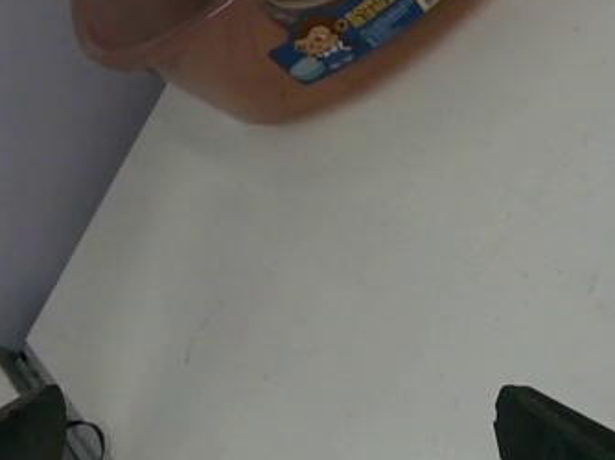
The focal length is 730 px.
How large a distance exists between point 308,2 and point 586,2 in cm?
18.0

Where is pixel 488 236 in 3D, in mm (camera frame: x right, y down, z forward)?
(114, 5, 461)

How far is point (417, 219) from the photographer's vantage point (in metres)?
0.503

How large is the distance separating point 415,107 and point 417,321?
0.551ft

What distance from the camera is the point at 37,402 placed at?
13.0cm

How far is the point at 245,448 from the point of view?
1.709 ft

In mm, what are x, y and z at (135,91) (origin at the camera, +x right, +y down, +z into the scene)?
(-193, -154, 820)

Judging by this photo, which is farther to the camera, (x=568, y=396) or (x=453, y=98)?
(x=453, y=98)

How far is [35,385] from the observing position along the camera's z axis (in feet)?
2.439

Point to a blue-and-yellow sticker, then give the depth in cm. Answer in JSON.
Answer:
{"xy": [371, 10], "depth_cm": 50.2}

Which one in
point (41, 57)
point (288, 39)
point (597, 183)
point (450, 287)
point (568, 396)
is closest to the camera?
point (568, 396)

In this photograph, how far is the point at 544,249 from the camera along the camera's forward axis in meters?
0.433

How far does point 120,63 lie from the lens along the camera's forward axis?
0.540m

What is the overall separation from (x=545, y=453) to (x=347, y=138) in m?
0.474

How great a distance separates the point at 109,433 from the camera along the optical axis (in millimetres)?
631

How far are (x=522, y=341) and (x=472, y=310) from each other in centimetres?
4.0

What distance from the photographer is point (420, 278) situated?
482 millimetres

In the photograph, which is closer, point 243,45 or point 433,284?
point 433,284
